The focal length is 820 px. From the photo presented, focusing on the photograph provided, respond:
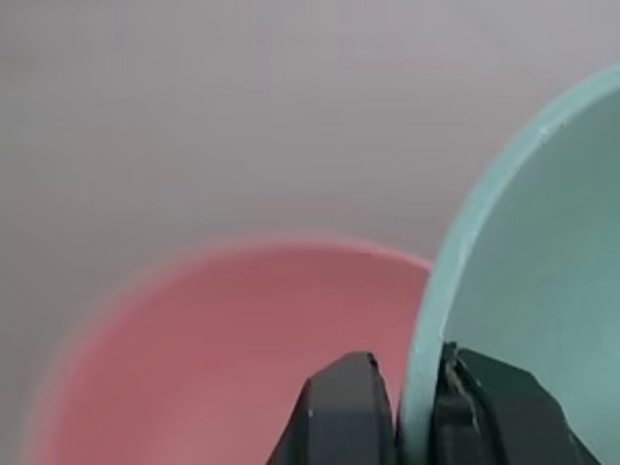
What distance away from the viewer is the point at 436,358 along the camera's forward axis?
0.273 ft

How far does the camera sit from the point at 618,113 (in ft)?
0.33

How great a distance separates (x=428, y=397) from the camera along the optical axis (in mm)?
81

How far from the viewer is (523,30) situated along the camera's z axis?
1.501 ft

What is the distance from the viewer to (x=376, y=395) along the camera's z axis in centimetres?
7.9

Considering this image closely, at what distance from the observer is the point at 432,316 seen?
8.6cm

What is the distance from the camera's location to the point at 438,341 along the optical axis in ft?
0.28

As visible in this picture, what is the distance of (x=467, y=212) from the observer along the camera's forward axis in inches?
3.53
